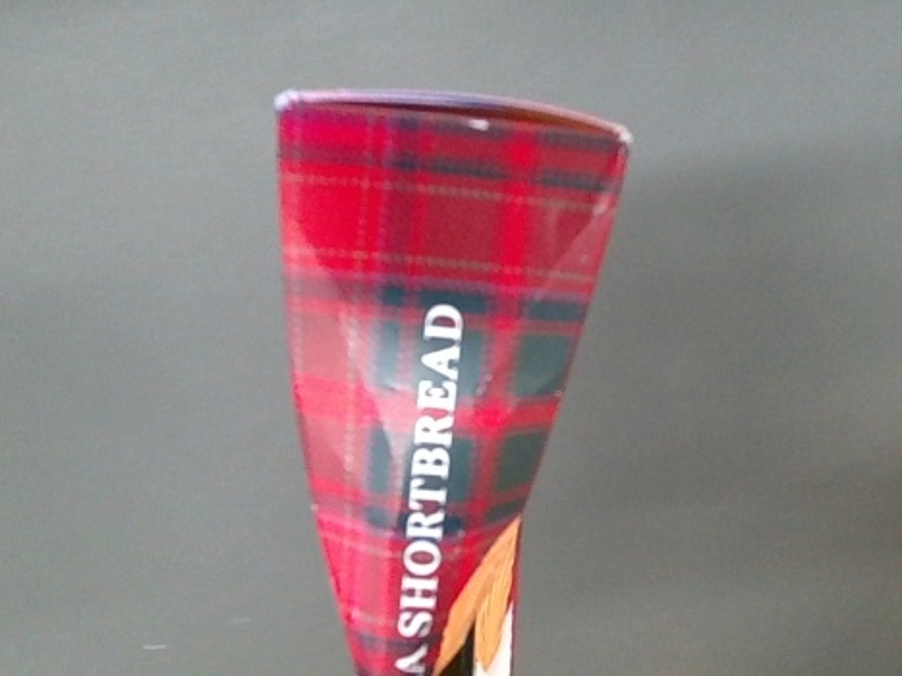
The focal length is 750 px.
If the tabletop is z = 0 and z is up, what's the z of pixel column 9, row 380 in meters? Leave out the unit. 0.00
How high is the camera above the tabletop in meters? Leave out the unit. 0.51
